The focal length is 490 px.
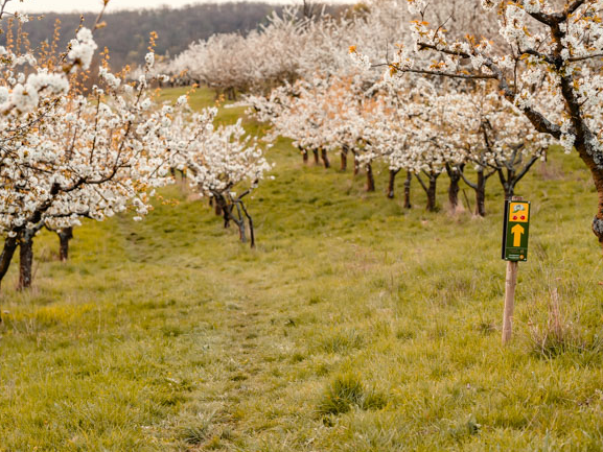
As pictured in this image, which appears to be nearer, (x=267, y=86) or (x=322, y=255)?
(x=322, y=255)

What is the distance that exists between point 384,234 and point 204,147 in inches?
416

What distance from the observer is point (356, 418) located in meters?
5.41

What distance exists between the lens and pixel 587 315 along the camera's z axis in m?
7.17

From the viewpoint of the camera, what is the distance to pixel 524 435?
446 cm

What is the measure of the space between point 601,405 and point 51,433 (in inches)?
233

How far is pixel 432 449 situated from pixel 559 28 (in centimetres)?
501

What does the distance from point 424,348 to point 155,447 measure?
3.91m

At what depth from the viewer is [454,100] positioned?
2110 centimetres

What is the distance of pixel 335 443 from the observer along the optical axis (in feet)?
16.8

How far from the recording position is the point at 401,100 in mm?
26181

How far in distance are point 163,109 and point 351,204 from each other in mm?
17595

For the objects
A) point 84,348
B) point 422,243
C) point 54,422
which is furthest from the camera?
point 422,243

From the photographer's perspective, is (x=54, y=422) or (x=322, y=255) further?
(x=322, y=255)

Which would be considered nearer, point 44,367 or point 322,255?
point 44,367

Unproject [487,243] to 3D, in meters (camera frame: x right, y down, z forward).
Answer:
(5.67, 0.54, 14.97)

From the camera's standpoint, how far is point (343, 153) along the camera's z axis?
113ft

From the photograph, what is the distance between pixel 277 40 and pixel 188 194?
31.1m

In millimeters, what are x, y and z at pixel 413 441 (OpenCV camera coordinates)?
(1112, 2140, 4864)

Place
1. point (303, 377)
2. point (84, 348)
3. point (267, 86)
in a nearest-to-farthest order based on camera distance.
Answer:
point (303, 377)
point (84, 348)
point (267, 86)

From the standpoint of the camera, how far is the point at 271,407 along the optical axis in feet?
20.8

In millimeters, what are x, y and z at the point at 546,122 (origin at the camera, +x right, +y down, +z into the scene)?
(3147, -1331, 6337)

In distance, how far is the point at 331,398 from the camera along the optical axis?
6.09 meters
